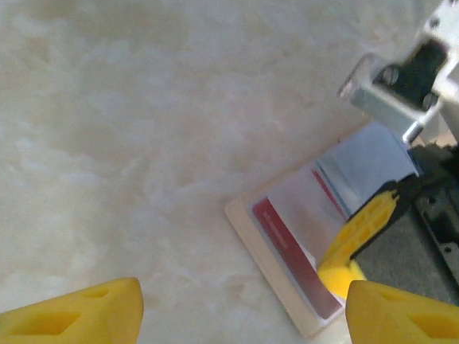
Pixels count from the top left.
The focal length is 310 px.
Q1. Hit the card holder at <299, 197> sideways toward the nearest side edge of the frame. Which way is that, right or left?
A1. right

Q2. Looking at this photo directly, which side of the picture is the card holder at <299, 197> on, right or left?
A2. right

